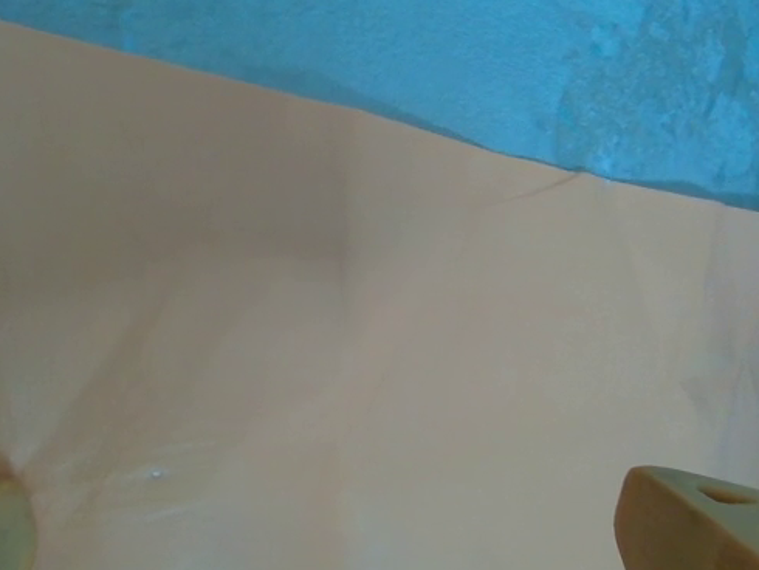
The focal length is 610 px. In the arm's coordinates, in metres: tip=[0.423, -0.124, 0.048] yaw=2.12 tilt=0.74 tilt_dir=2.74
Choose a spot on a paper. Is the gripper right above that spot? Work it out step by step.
Paper: at (321, 374)
Spot straight below the gripper: (228, 447)
Error right in the image ≈ 0.023 m
Error up in the image ≈ 0.012 m
Image right, in the arm's axes = (cos(yaw), sin(yaw)) = (cos(2.12), sin(2.12)) = (-0.522, 0.853)
Image up, in the arm's axes = (-sin(yaw), cos(yaw)) = (-0.853, -0.522)
Move = error right * image right + error up * image up = 0.023 * (-0.522, 0.853) + 0.012 * (-0.853, -0.522) = (-0.022, 0.013) m
Target = tip + move = (0.423, -0.124) + (-0.022, 0.013) = (0.401, -0.111) m
Length of the move = sqrt((-0.022)^2 + 0.013^2) = 0.026 m
Lined up (within 0.02 m)? 0.026 >= 0.02, so no
